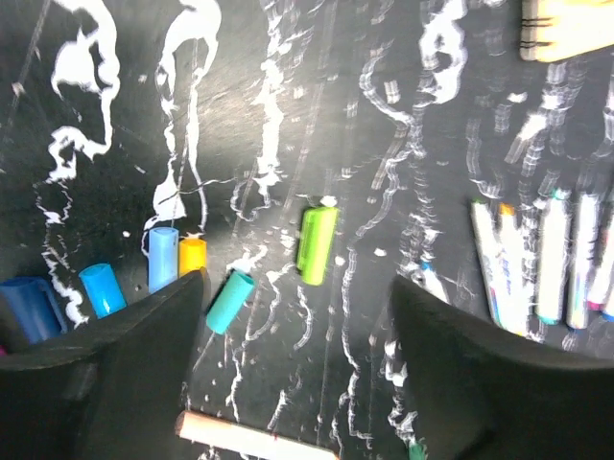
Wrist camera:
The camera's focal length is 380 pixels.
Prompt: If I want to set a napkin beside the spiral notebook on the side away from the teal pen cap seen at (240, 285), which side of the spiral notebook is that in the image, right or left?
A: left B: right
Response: B

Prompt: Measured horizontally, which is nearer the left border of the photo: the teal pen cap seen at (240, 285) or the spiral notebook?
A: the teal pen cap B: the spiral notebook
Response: A

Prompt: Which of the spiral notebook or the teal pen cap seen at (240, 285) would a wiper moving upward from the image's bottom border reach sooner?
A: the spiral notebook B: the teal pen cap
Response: B

